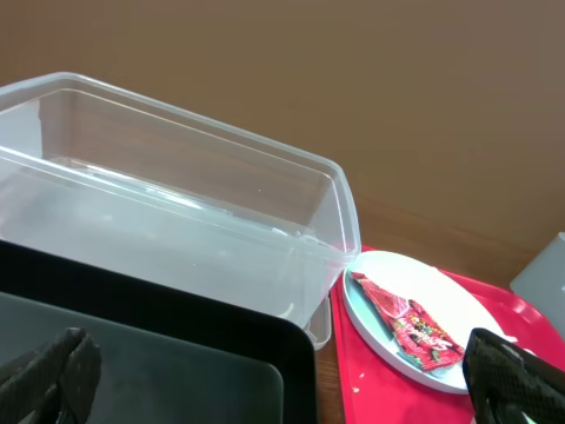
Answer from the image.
Question: the camera and point (563,383) less than 1 in apart?
(1) Yes (2) No
Answer: (2)

Question: the camera and point (55,185) less than 6.9 in apart?
(1) Yes (2) No
Answer: (2)

Question: the camera and point (520,26) less than 10 in apart?
(1) No (2) Yes
Answer: (1)

Question: the camera and point (351,244) less than 6 in apart?
(1) Yes (2) No
Answer: (2)

Question: the camera and point (524,101) less than 10 in apart?
(1) Yes (2) No
Answer: (2)

